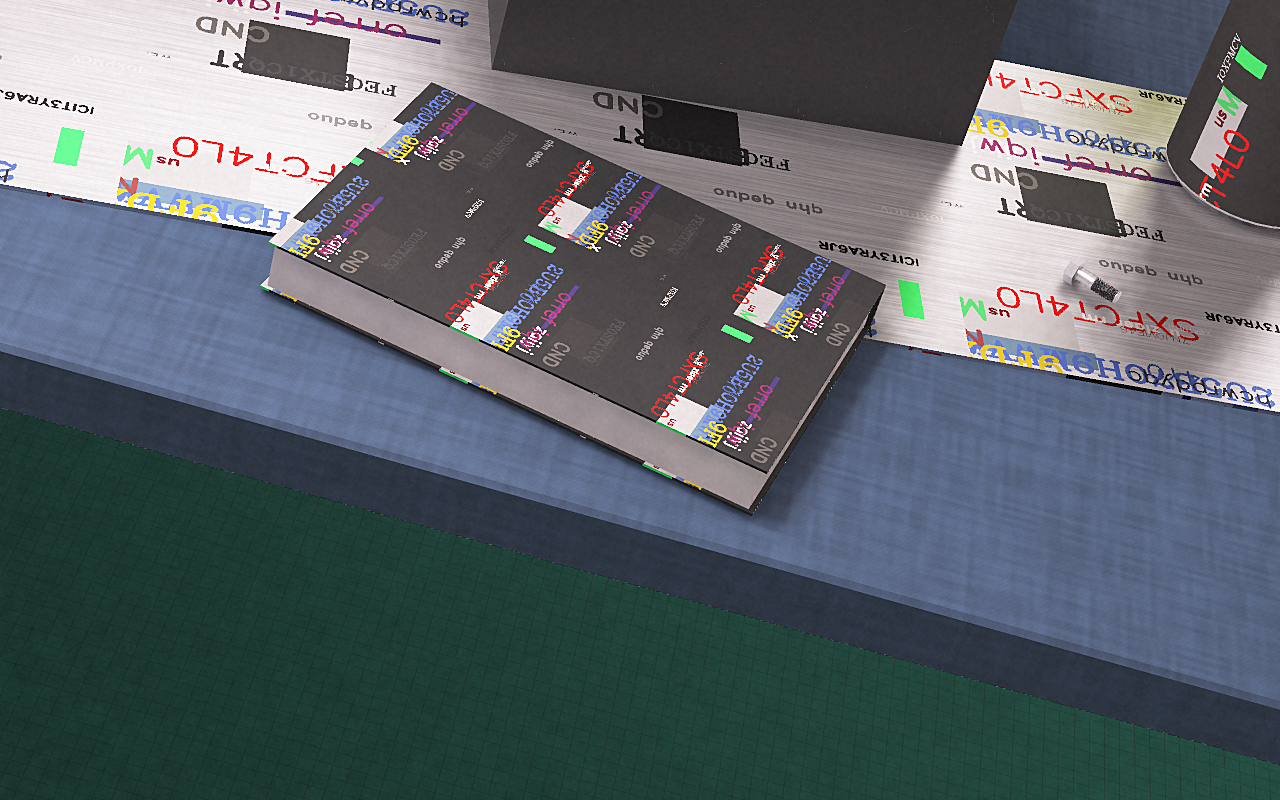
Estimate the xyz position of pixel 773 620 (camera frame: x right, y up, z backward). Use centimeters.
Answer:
(4.5, -7.5, -91.8)

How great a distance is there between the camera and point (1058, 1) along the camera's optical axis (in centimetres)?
124.9

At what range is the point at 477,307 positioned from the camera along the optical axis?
0.93m

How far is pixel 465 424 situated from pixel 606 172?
142 millimetres

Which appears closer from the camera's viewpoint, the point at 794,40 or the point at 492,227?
the point at 492,227

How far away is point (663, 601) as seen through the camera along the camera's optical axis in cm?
202.6

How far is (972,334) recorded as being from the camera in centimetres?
102.7

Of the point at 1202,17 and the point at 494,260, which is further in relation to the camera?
the point at 1202,17

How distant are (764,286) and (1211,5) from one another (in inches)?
15.85

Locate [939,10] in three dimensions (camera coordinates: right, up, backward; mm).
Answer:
(120, 156, -1084)

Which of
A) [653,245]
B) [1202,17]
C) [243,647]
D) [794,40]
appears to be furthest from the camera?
[243,647]

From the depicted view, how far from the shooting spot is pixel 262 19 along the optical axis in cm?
107.5

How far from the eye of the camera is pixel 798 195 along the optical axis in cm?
107.1

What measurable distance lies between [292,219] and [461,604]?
1048 mm

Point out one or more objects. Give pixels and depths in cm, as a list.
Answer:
- bolt (1089, 280): 106.3 cm

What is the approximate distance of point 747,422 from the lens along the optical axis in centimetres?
92.0

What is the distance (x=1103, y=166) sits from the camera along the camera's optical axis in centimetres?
114.3

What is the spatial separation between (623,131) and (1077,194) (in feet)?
0.64
